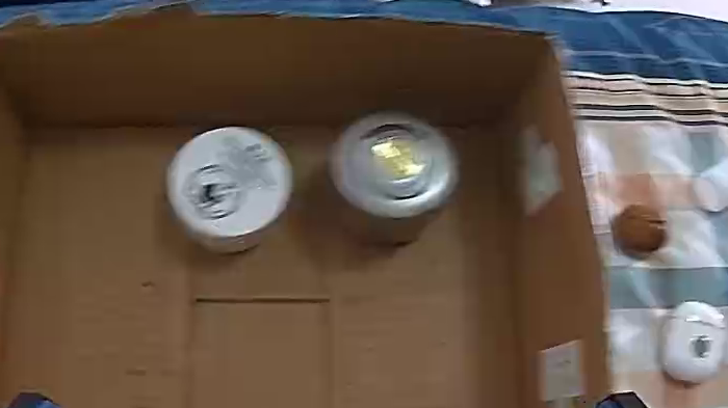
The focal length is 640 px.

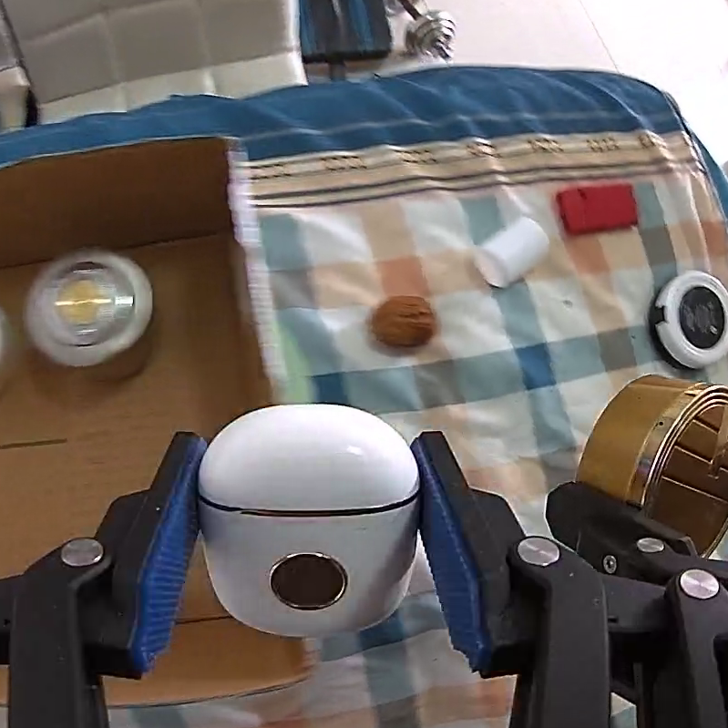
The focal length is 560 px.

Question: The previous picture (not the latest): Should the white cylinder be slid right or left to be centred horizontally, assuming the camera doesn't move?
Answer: right

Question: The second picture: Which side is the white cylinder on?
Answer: right

